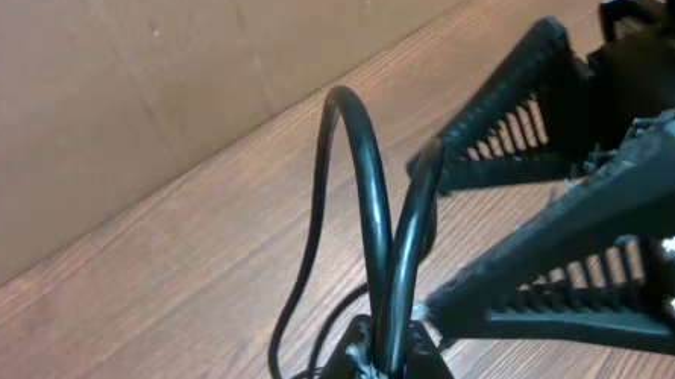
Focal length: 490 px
camera proximity the point at [29, 196] vs the point at [99, 23]	the point at [99, 23]
the point at [285, 211] camera depth	68.2 cm
the point at [662, 311] distance from viewpoint	12.2 cm
depth reading for the point at [464, 288]	12.7 cm
